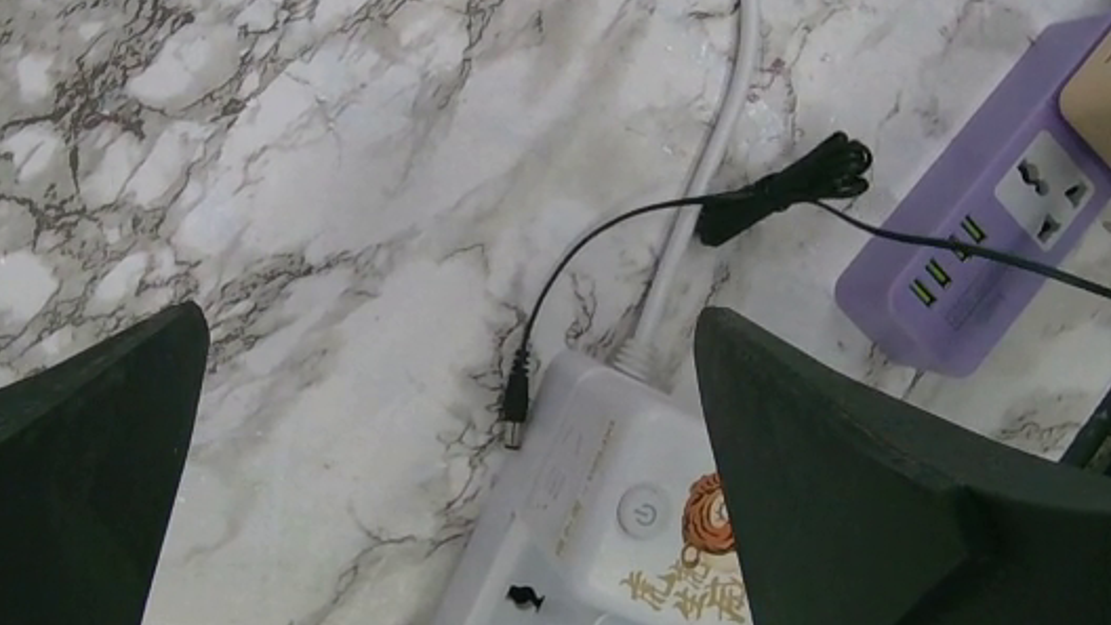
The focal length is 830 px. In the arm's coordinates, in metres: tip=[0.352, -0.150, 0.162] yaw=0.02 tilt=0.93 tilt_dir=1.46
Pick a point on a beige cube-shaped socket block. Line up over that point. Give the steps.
Beige cube-shaped socket block: at (1107, 95)
Spot straight below the gripper: (395, 295)
Gap right in the picture ≈ 0.244 m
Gap up in the picture ≈ 0.070 m
Picture right, in the arm's axes = (cos(yaw), sin(yaw)) = (cos(0.02), sin(0.02)) = (1.000, 0.020)
Picture up, in the arm's axes = (-sin(yaw), cos(yaw)) = (-0.020, 1.000)
Move = gap right · picture right + gap up · picture up = 0.244 · (1.000, 0.020) + 0.070 · (-0.020, 1.000) = (0.243, 0.075) m
New position = tip + move = (0.352, -0.150) + (0.243, 0.075) = (0.595, -0.075) m
Length of the move = √(0.243² + 0.075²) = 0.254 m
Already lined up (within 0.02 m)? 0.254 ≥ 0.02, so no
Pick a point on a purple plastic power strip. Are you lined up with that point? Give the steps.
Purple plastic power strip: at (931, 327)
Spot straight below the gripper: (395, 295)
Gap right in the picture ≈ 0.192 m
Gap up in the picture ≈ -0.012 m
Picture right, in the arm's axes = (cos(yaw), sin(yaw)) = (cos(0.02), sin(0.02)) = (1.000, 0.020)
Picture up, in the arm's axes = (-sin(yaw), cos(yaw)) = (-0.020, 1.000)
Move = gap right · picture right + gap up · picture up = 0.192 · (1.000, 0.020) + (-0.012) · (-0.020, 1.000) = (0.192, -0.008) m
New position = tip + move = (0.352, -0.150) + (0.192, -0.008) = (0.544, -0.158) m
Length of the move = √(0.192² + (-0.008)²) = 0.192 m
Lined up (within 0.02 m)? 0.192 ≥ 0.02, so no
